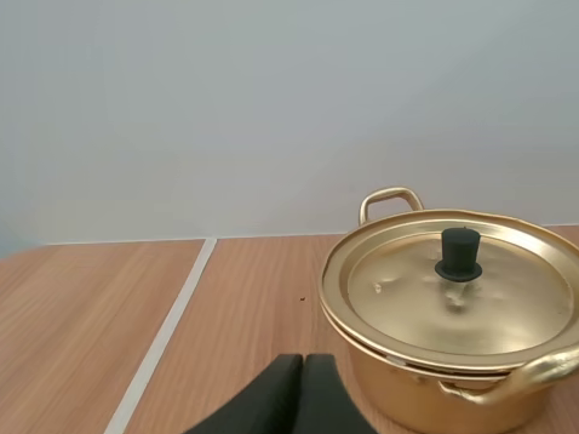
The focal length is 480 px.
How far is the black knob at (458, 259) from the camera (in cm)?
28.1
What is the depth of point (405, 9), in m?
0.392
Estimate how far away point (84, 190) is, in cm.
47.5
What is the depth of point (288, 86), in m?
0.425
